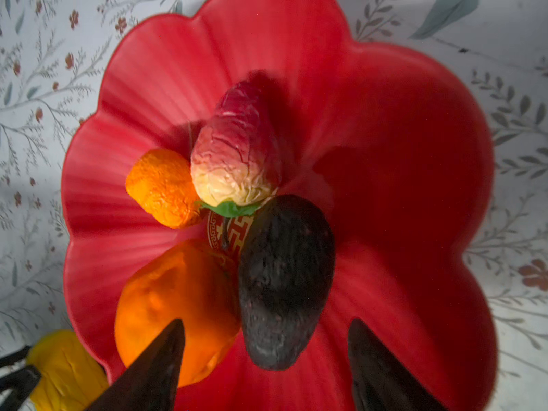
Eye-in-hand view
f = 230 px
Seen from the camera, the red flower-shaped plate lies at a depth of 0.10 meters.
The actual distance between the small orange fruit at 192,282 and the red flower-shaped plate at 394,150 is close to 0.12 meters.
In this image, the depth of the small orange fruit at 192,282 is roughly 0.12 meters.
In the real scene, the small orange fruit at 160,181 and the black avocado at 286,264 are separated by 0.09 meters, point to point.
